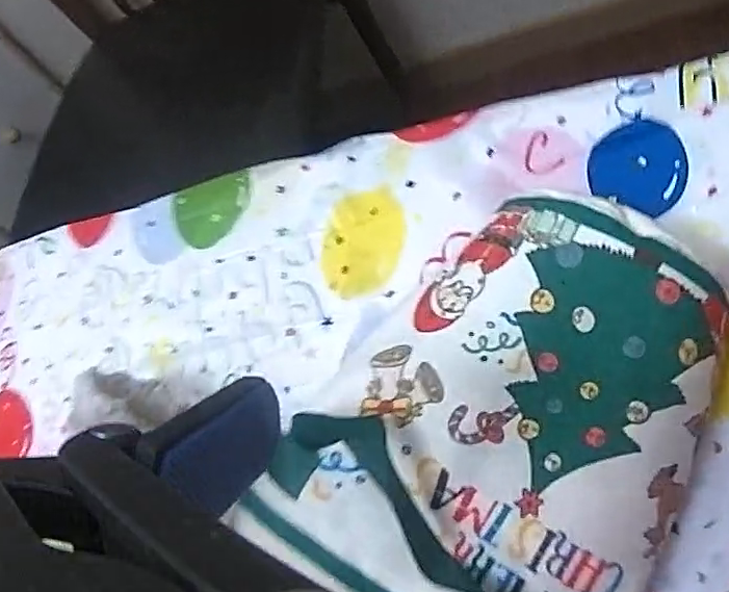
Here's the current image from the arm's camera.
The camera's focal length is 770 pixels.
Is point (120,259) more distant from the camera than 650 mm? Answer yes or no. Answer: No
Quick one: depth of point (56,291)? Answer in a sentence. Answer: It's about 378 mm away.
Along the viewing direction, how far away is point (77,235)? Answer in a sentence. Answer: It's 386 mm away.
